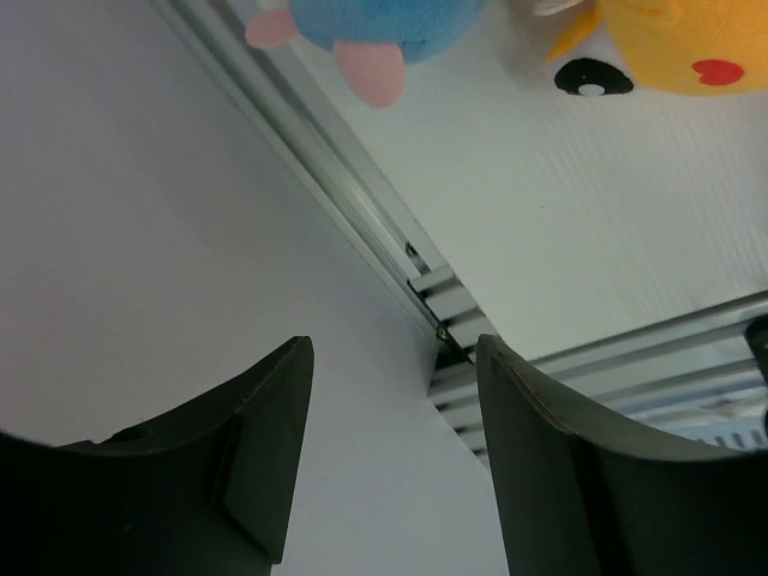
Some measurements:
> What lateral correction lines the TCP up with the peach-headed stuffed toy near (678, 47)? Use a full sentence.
The TCP must translate sideways to align with the peach-headed stuffed toy near (678, 47), by 0.084 meters right.
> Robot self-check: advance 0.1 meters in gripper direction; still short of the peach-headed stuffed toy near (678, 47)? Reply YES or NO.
NO
